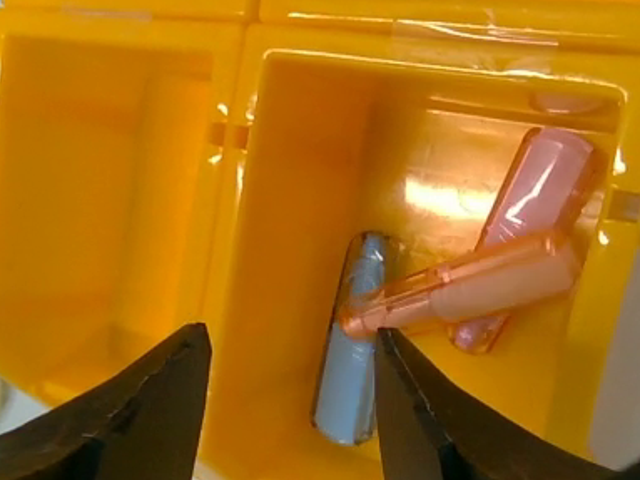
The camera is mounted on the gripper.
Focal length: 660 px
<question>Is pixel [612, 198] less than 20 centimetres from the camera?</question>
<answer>yes</answer>
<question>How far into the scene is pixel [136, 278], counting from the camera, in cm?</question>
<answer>32.3</answer>
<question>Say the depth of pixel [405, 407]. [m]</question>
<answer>0.100</answer>
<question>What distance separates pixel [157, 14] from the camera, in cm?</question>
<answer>21.8</answer>
